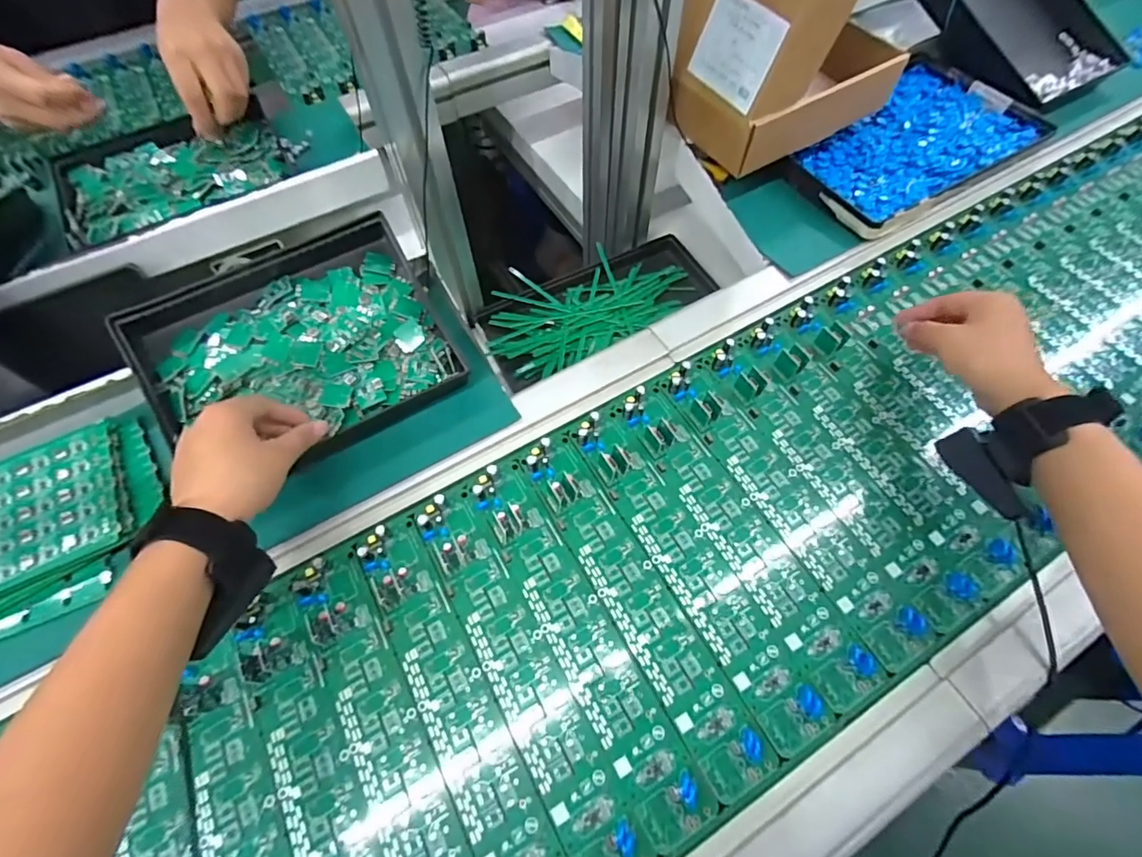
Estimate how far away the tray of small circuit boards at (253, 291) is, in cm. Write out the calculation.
Opposite edges: (143, 395), (433, 283)
Real span ≈ 25.4 cm
Span in pixels = sqrt((433 - 143)^2 + (395 - 283)^2) = 311 px
Focal length ≈ 510 px
Depth = focal length * real span / span in pixels = 510 * 25.4 / 311 = 41.7 cm
